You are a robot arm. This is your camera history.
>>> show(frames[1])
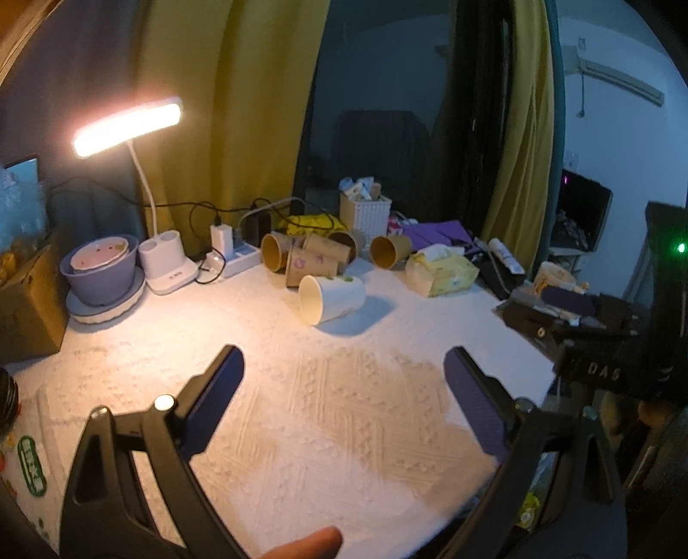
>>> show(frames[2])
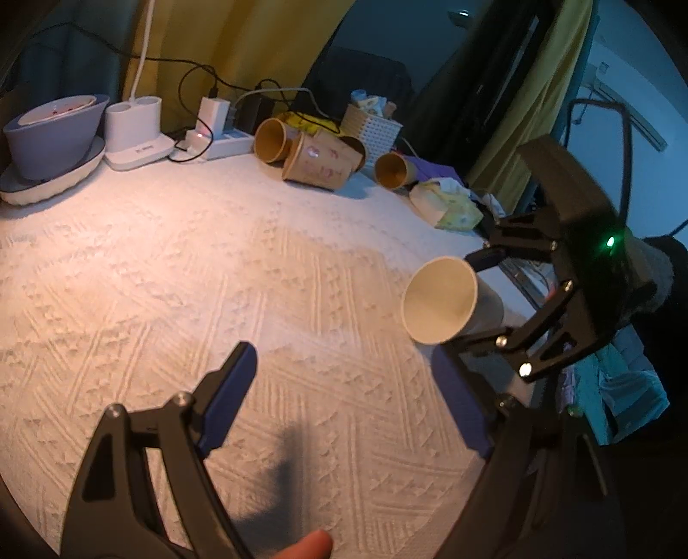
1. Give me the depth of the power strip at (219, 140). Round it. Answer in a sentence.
Along the camera's viewing axis, the power strip at (219, 140) is 31 centimeters out.
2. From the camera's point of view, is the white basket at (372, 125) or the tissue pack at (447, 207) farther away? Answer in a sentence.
Of the tissue pack at (447, 207) and the white basket at (372, 125), the one farther from the camera is the white basket.
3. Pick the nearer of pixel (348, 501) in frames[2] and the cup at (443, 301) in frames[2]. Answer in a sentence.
The nearer to the camera, of pixel (348, 501) in frames[2] and the cup at (443, 301) in frames[2], is pixel (348, 501) in frames[2].
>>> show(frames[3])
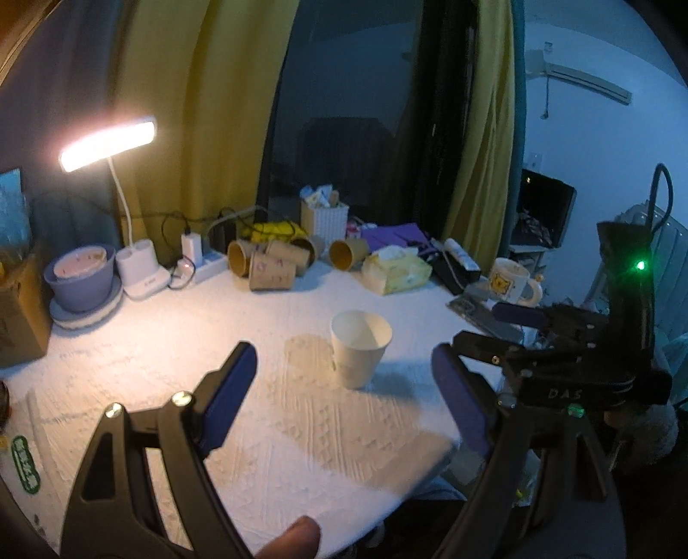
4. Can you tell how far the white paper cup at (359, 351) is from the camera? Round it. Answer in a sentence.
From where the picture was taken, the white paper cup at (359, 351) is about 27 centimeters away.
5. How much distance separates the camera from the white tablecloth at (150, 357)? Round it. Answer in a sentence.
The range from the camera to the white tablecloth at (150, 357) is 28 centimeters.
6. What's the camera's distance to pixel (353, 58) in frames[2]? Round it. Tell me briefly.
Pixel (353, 58) in frames[2] sits 47 centimeters from the camera.
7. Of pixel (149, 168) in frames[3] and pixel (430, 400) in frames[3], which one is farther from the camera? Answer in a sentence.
From the camera's viewpoint, the farther of pixel (430, 400) in frames[3] and pixel (149, 168) in frames[3] is pixel (149, 168) in frames[3].
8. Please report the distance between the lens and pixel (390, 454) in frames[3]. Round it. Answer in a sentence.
In camera coordinates, pixel (390, 454) in frames[3] has a depth of 23 centimeters.
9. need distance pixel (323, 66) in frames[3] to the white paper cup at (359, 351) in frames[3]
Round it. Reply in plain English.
Straight-line distance, pixel (323, 66) in frames[3] to the white paper cup at (359, 351) in frames[3]: 77 centimeters.
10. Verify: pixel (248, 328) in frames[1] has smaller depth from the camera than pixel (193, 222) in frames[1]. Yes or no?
yes
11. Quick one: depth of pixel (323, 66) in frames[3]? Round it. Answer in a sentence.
The z-distance from the camera to pixel (323, 66) in frames[3] is 59 centimeters.
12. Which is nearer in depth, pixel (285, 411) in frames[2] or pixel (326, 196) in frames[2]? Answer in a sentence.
Of the two, pixel (285, 411) in frames[2] and pixel (326, 196) in frames[2], the one nearest the camera is pixel (285, 411) in frames[2].
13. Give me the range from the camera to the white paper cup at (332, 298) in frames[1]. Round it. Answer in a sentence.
Relative to the camera, the white paper cup at (332, 298) in frames[1] sits at a depth of 35 centimeters.
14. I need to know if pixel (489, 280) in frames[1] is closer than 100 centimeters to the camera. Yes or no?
yes
